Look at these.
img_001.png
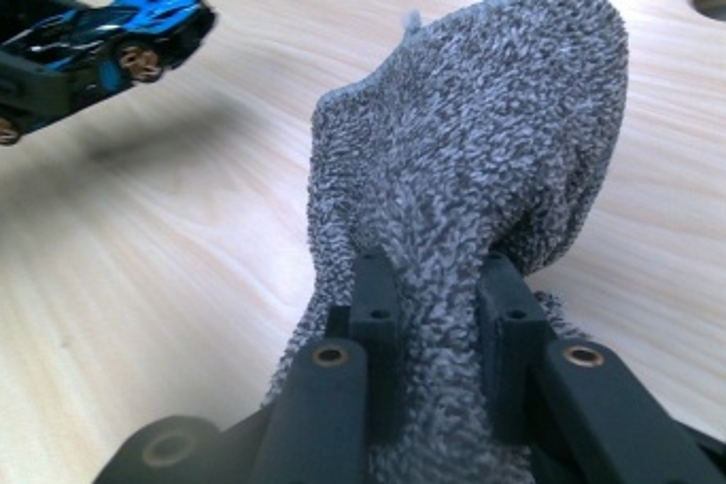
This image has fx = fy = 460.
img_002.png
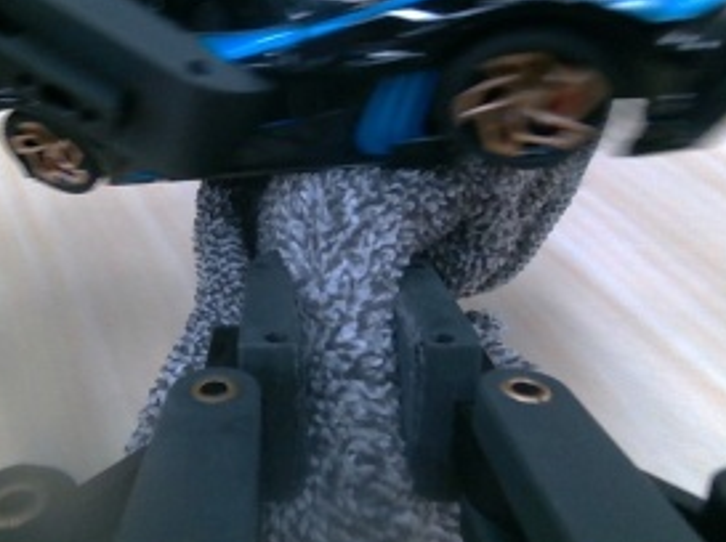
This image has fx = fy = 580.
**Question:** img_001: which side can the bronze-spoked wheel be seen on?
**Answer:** Left.

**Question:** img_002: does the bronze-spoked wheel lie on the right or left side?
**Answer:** Right.

